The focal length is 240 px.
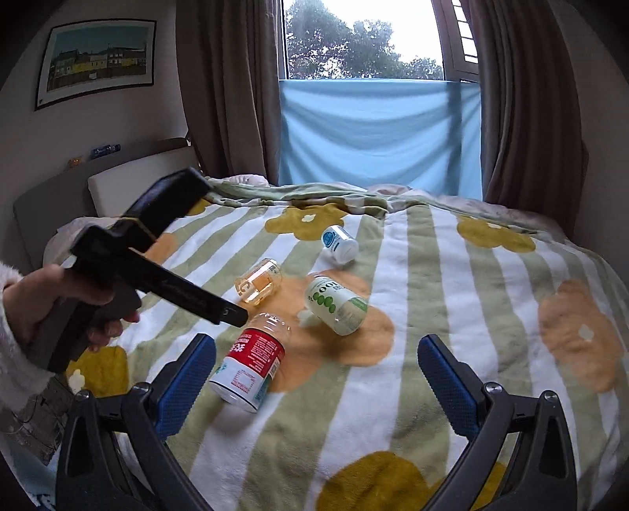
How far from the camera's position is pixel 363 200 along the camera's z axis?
2.396 ft

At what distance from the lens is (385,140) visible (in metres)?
1.04

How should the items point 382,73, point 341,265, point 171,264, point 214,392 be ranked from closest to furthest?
point 214,392
point 341,265
point 171,264
point 382,73

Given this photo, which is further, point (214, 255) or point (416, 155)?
point (416, 155)

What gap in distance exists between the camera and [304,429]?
222 mm

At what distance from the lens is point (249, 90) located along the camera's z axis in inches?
34.95

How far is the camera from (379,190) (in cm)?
91.3

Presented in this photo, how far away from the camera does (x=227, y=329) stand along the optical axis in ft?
1.22

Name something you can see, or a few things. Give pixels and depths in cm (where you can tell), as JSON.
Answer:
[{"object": "headboard", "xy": [118, 181], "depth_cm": 74.8}, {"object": "clear amber cup", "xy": [259, 285]}, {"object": "blue logo", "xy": [330, 239], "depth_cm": 53.3}, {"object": "blue cloth", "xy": [377, 129], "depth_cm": 102.3}, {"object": "red-labelled cup", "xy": [251, 362], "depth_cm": 25.5}]

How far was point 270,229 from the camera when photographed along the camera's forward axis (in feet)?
2.27

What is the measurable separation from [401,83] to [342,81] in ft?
0.97

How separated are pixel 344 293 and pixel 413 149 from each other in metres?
1.02

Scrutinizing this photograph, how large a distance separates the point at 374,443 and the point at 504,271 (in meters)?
0.43

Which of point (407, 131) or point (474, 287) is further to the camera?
point (407, 131)

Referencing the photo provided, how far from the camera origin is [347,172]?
1184 millimetres

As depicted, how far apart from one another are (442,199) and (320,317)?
0.76 metres

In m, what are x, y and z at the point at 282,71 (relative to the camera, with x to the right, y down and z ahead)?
(-0.169, -1.066, 0.978)

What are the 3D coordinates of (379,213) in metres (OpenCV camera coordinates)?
(0.202, -0.170, 0.711)
